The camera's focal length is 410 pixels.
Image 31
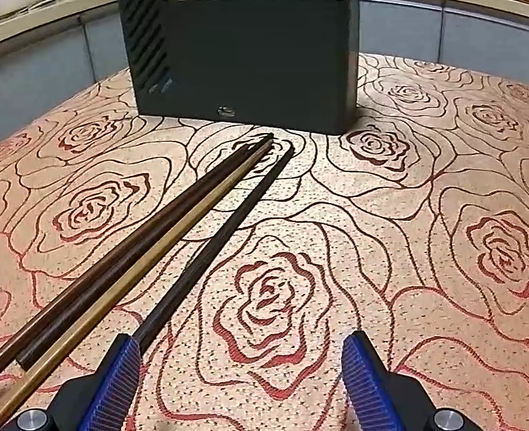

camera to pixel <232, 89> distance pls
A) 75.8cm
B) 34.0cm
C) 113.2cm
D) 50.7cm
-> B)
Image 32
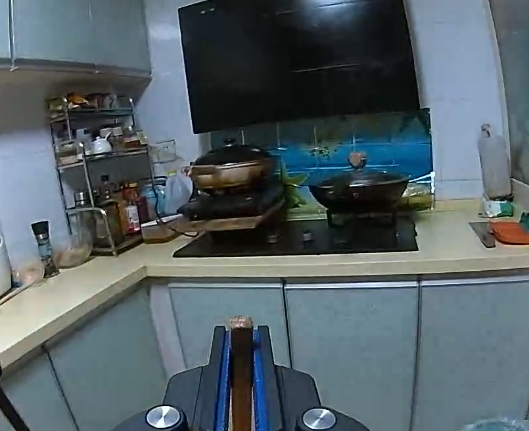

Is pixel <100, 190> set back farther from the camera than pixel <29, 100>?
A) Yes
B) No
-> A)
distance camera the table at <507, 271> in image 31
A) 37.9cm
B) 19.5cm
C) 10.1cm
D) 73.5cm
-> B)
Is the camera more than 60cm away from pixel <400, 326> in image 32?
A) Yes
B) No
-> A)
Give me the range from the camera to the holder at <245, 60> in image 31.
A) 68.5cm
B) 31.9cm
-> B)
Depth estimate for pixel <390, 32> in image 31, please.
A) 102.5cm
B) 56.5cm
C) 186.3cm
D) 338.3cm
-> A)
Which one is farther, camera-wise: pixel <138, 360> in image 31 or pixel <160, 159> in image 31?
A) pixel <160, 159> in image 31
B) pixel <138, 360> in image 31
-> A)
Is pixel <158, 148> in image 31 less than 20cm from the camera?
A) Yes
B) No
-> B)
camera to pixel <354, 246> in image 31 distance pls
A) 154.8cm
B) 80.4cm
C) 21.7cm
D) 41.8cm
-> C)
